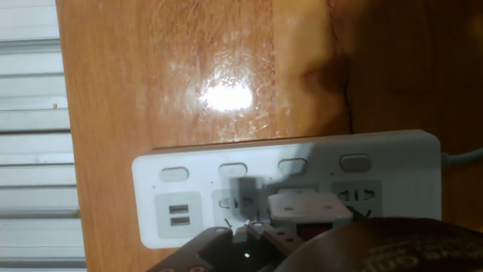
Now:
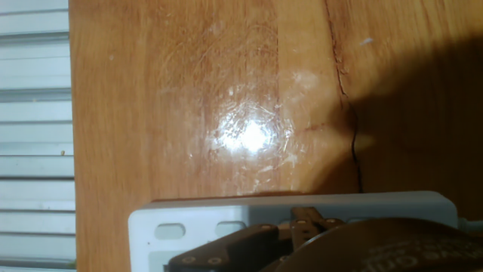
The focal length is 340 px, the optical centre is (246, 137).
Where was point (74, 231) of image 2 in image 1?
[74, 182]
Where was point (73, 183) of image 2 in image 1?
[69, 135]
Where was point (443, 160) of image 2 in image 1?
[428, 101]
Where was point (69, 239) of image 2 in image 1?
[71, 190]
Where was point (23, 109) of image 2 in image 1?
[10, 62]
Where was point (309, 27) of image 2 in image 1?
out of view
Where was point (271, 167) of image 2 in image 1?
[267, 113]
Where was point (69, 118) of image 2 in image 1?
[60, 70]
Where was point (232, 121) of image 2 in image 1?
[227, 69]
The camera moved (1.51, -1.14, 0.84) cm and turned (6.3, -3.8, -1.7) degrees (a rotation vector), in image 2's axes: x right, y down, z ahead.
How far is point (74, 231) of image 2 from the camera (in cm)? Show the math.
Match in image 1: (74, 182)
Lens distortion: small
Without the rotation = (74, 182) rotated by (-6.3, 3.8, 1.7) degrees = (97, 214)
Parallax in x = 97 − 74 = 23 px
Pixels from centre = 97 − 246 = -149 px
Depth = (focal length × move right − pixels from centre × move ahead) / parallax = (340 × 1.51 − (-149) × 0.84) / 23 = (513.4 − (-125.16)) / 23 = 638.56 / 23 = 27.8 cm
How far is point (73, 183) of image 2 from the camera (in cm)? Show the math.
Match in image 1: (69, 135)
Lens distortion: small
Without the rotation = (69, 135) rotated by (-6.3, 3.8, 1.7) degrees = (96, 167)
Parallax in x = 96 − 73 = 23 px
Pixels from centre = 96 − 246 = -150 px
Depth = (focal length × move right − pixels from centre × move ahead) / parallax = (340 × 1.51 − (-150) × 0.84) / 23 = (513.4 − (-126)) / 23 = 639.4 / 23 = 27.8 cm
